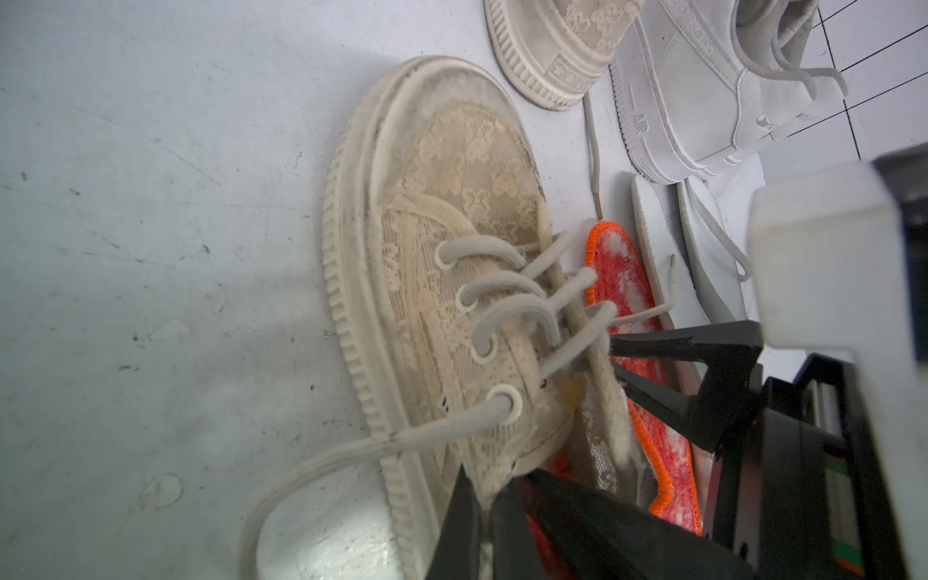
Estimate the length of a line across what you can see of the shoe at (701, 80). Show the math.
Actual span ≈ 18.4 cm
Edge pixels: (616, 109), (804, 47)
Span in the image = √((804 - 616)² + (109 - 47)²) = 198 px
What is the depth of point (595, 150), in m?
0.252
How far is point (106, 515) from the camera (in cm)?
9.1
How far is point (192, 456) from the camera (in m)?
0.103
